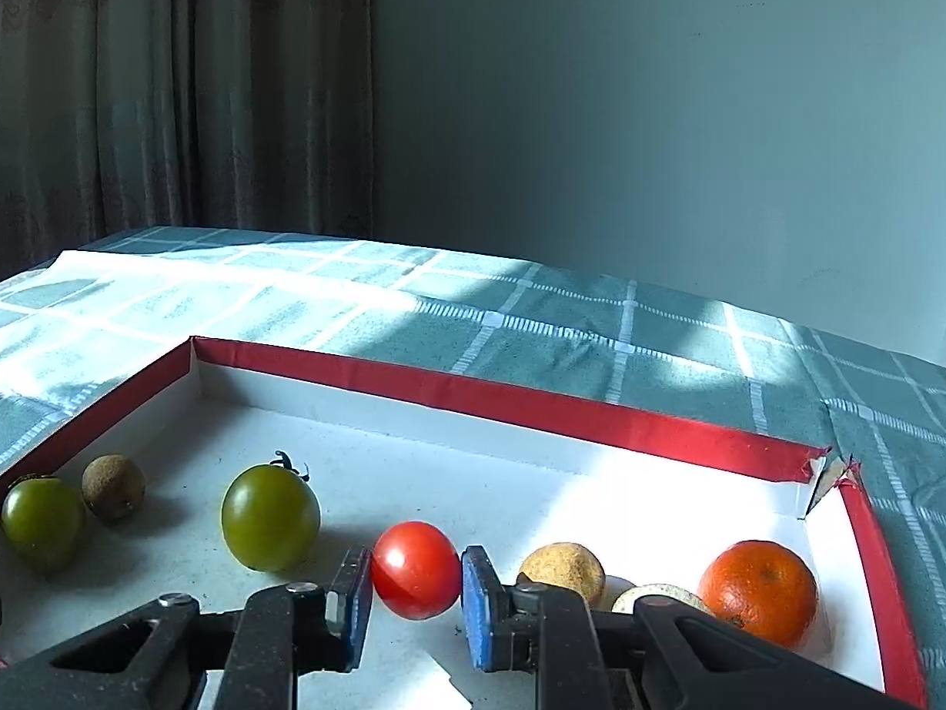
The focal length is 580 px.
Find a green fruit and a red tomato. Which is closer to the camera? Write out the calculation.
Green fruit: pixel (42, 512), depth ≈ 17.1 cm
Red tomato: pixel (414, 567), depth ≈ 13.5 cm
Depths: 13.5 < 17.1
Closer to the camera: red tomato
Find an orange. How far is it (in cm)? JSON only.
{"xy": [757, 584], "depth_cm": 14.8}
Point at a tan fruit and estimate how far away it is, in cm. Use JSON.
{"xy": [564, 564], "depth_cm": 16.8}
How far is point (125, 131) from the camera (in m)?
0.717
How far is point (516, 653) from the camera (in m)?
0.094
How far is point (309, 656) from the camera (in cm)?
9.3
